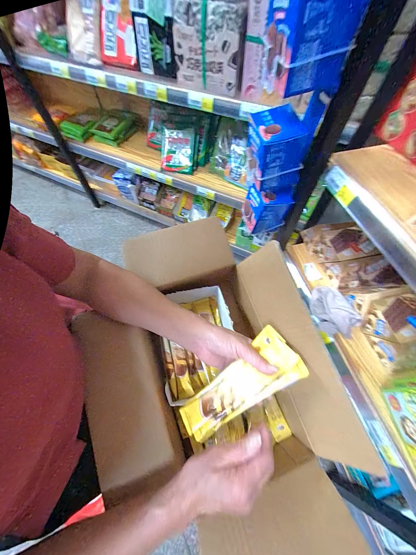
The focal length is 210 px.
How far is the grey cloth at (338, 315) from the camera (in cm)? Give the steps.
Endpoints: (311, 292), (351, 331)
True span: about 14.2 cm
Apparent span = sqrt((351 - 311)^2 + (331 - 292)^2) = 56 px
Distance = focal length * true span / apparent span = 210 * 14.2 / 56 = 53.2 cm
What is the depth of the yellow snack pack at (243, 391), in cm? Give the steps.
Endpoints: (194, 439), (291, 348)
True span: about 19.1 cm
Apparent span = sqrt((291 - 194)^2 + (439 - 348)^2) = 133 px
Distance = focal length * true span / apparent span = 210 * 19.1 / 133 = 30.2 cm
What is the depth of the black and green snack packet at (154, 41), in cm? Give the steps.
Endpoints: (133, 12), (175, 78)
True span: about 19.9 cm
Apparent span = sqrt((175 - 133)^2 + (78 - 12)^2) = 78 px
Distance = focal length * true span / apparent span = 210 * 19.9 / 78 = 53.6 cm
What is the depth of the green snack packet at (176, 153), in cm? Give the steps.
Endpoints: (177, 129), (178, 173)
True span: about 16.8 cm
Apparent span = sqrt((178 - 177)^2 + (173 - 129)^2) = 44 px
Distance = focal length * true span / apparent span = 210 * 16.8 / 44 = 80.2 cm
